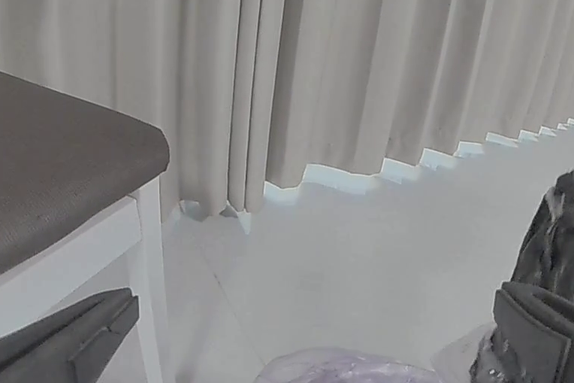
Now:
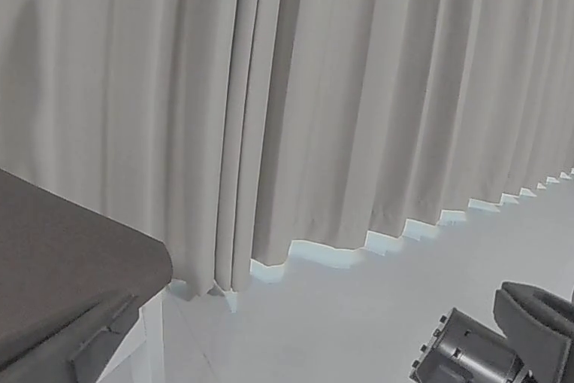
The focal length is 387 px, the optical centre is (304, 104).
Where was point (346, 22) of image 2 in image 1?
out of view
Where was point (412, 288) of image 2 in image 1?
[428, 217]
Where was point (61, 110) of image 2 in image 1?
[68, 24]
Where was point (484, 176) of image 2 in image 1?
[503, 111]
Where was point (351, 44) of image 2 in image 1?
out of view
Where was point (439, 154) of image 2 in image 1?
[460, 84]
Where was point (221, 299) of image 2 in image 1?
[234, 220]
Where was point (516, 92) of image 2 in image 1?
[540, 26]
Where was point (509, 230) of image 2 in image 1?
[527, 168]
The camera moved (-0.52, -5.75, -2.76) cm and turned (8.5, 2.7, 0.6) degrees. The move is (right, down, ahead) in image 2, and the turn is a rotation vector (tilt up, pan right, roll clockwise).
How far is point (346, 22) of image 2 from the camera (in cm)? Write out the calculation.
Match in image 1: out of view, so can't triangulate
Estimated depth: about 98.0 cm
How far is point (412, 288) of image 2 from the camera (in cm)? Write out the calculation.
Match in image 1: (428, 217)
Lens distortion: too large to triangulate
Estimated depth: about 99.5 cm
